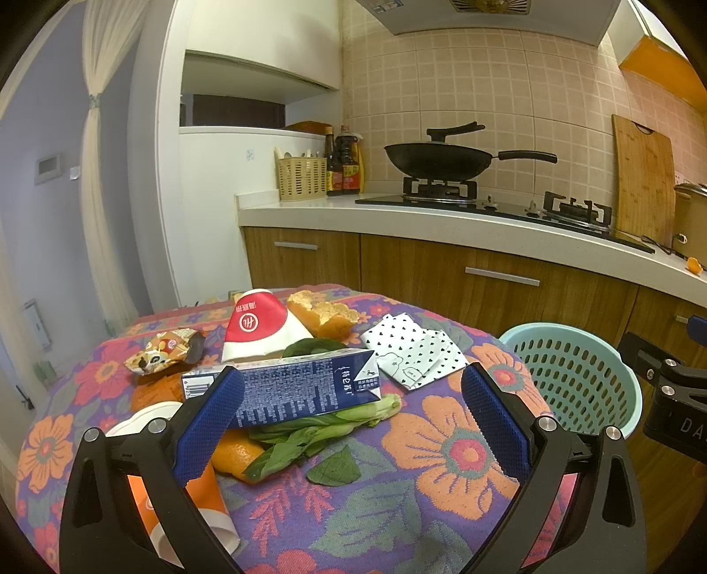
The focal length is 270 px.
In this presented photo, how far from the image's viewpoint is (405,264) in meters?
0.543

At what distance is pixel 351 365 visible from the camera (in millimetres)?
182

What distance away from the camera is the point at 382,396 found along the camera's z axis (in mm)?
206

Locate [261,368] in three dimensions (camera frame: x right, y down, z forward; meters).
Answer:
(-0.057, 0.047, 0.158)

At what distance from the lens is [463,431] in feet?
0.584

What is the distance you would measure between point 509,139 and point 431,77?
398mm

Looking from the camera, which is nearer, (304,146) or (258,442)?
(258,442)

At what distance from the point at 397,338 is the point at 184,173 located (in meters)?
0.651

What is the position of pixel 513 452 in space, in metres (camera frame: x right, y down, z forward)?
(0.048, 0.048, 0.061)

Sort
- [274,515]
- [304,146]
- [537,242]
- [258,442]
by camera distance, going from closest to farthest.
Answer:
[274,515] < [258,442] < [537,242] < [304,146]

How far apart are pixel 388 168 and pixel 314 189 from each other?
369 millimetres

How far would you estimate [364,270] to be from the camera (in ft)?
1.971

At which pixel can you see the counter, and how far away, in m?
[427, 225], 0.474 m

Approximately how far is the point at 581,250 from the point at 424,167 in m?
0.455

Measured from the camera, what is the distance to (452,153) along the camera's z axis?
0.581 m

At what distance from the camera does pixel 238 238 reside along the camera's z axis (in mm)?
756

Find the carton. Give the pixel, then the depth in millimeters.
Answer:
(287,389), 164 millimeters

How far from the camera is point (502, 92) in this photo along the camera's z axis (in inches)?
27.17

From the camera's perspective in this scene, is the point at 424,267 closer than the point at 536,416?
No
